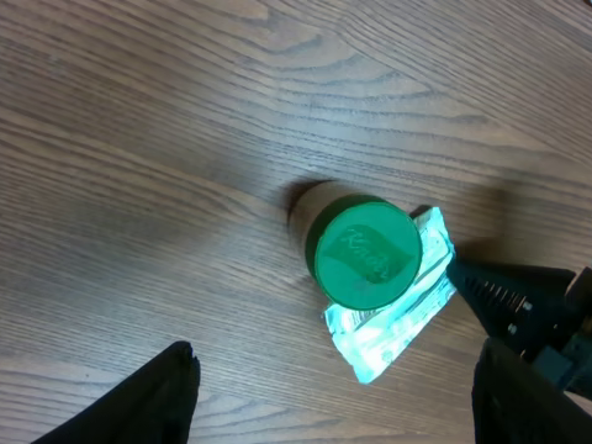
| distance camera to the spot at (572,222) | 351mm |
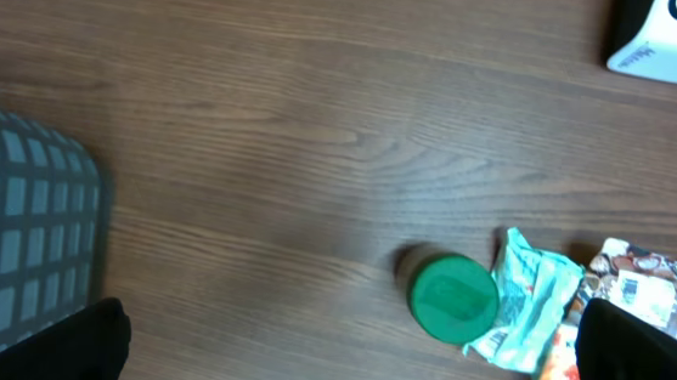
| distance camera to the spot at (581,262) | 381mm |
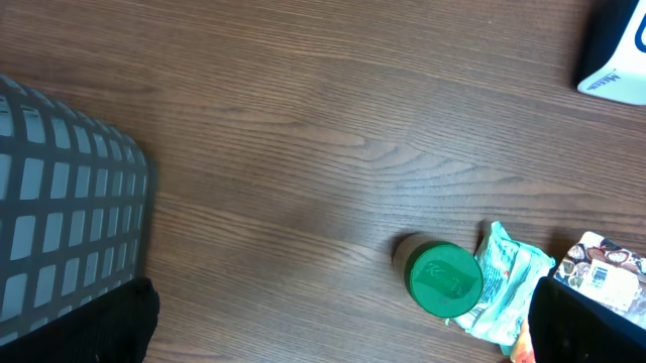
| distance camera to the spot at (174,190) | 388mm |
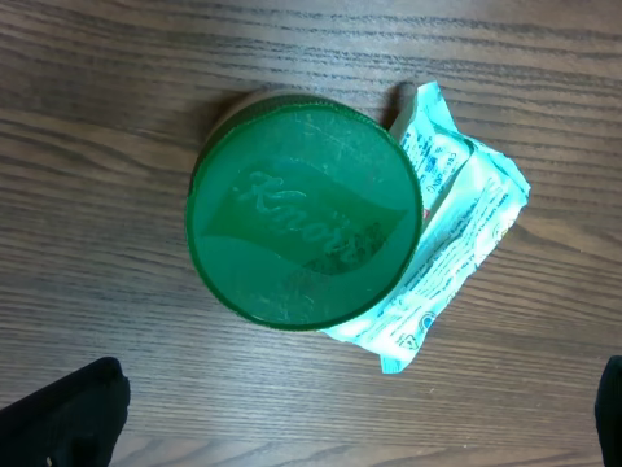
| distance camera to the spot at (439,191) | 176mm |
